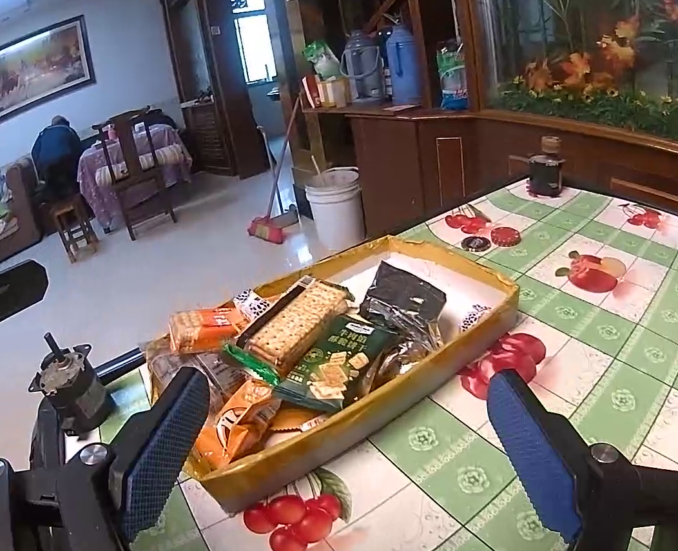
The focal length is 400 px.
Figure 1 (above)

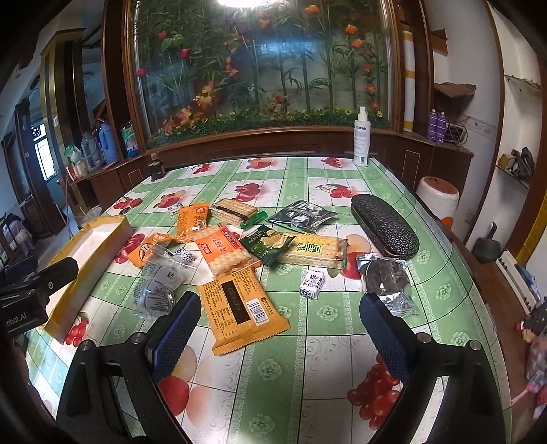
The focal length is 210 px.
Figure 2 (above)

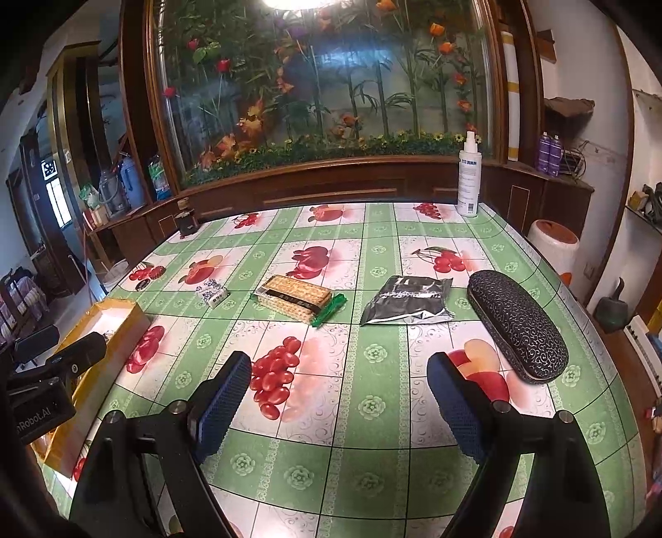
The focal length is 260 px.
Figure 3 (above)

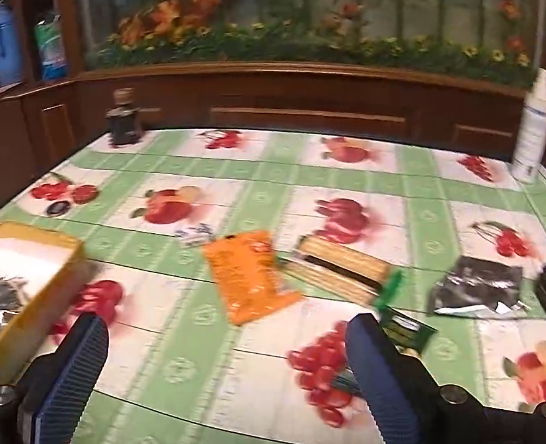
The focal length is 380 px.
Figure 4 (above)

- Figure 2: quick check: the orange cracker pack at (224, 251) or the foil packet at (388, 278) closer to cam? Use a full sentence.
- Of the foil packet at (388, 278) and the orange cracker pack at (224, 251), the one nearer the lens is the foil packet.
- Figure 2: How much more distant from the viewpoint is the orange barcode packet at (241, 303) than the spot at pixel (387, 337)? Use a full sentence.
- The extra depth of the orange barcode packet at (241, 303) over the spot at pixel (387, 337) is 140 millimetres.
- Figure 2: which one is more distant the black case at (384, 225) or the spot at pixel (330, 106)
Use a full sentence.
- Out of the black case at (384, 225) and the spot at pixel (330, 106), the one further from the camera is the spot at pixel (330, 106).
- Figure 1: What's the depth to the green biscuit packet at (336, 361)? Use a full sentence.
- The estimated depth of the green biscuit packet at (336, 361) from the camera is 268 millimetres.
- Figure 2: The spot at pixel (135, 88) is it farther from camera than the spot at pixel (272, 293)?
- yes
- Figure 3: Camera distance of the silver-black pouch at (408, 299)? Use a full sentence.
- In camera coordinates, the silver-black pouch at (408, 299) has a depth of 260 millimetres.
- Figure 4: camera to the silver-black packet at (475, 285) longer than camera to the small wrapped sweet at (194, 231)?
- no
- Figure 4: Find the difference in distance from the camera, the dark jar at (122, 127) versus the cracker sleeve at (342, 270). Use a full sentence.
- Compared with the cracker sleeve at (342, 270), the dark jar at (122, 127) is farther from the lens by 273 millimetres.
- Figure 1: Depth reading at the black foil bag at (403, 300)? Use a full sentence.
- The distance between the camera and the black foil bag at (403, 300) comes out to 305 millimetres.
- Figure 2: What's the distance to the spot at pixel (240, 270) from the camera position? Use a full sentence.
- The camera is separated from the spot at pixel (240, 270) by 264 millimetres.
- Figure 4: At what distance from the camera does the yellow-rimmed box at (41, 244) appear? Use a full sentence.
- The yellow-rimmed box at (41, 244) has a depth from the camera of 336 millimetres.
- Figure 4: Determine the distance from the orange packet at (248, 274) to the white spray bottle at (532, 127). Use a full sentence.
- The actual distance between the orange packet at (248, 274) and the white spray bottle at (532, 127) is close to 463 millimetres.
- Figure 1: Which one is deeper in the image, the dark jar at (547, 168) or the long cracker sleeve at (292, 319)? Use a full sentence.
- Between the long cracker sleeve at (292, 319) and the dark jar at (547, 168), the one lying at greater depth is the dark jar.
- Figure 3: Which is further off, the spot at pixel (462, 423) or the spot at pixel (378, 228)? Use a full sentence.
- Depth comparison of the spot at pixel (462, 423) and the spot at pixel (378, 228): the farther is the spot at pixel (378, 228).
